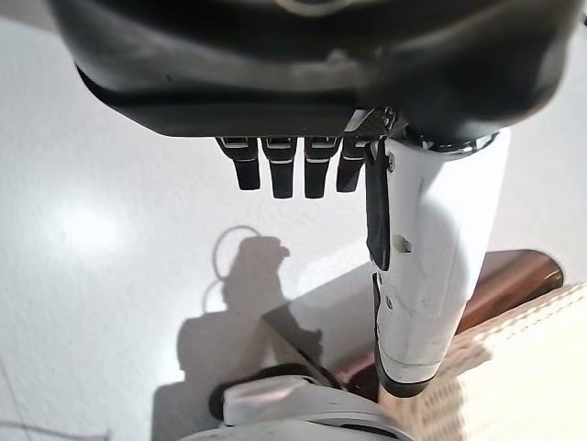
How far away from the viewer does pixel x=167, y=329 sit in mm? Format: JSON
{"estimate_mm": 495}

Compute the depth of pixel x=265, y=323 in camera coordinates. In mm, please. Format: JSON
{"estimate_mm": 530}

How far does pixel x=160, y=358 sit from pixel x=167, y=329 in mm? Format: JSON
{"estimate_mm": 45}

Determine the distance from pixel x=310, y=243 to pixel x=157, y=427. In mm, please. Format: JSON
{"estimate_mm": 383}

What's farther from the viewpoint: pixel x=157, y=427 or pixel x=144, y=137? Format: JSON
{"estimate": "pixel x=144, y=137"}

